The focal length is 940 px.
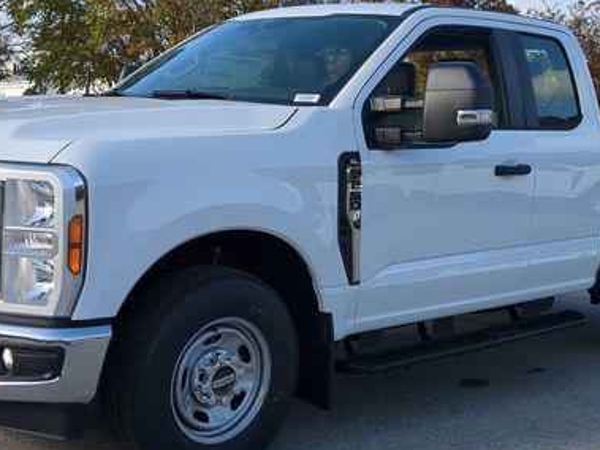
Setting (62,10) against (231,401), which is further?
(62,10)

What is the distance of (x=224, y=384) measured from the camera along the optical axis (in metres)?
3.91

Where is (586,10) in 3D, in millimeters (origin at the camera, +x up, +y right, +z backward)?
(6570, 8778, -29185)

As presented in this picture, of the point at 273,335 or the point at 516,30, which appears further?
the point at 516,30

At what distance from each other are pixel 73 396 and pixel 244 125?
4.27 feet

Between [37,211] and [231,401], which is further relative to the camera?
[231,401]

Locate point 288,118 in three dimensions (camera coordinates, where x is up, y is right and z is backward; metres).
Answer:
(0.46, -0.05, -4.06)

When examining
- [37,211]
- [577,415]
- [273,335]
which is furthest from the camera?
[577,415]

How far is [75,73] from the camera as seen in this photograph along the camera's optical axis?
104 feet

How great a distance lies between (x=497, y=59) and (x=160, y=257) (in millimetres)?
2576

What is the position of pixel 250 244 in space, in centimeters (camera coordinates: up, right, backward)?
(-9, -22, -414)

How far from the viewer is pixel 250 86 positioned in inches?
182

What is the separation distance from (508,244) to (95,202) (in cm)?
252

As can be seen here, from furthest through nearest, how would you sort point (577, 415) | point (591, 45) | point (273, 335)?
point (591, 45) → point (577, 415) → point (273, 335)

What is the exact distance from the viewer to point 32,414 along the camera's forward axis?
3455mm

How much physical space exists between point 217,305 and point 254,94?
1.22 m

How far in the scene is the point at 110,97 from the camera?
191 inches

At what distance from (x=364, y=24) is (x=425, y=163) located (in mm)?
829

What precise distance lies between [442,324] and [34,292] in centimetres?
234

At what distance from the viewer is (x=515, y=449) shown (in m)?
4.50

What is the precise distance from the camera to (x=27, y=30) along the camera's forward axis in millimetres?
32942

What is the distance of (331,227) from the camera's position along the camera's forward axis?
4116 millimetres

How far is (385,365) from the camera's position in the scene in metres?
4.38
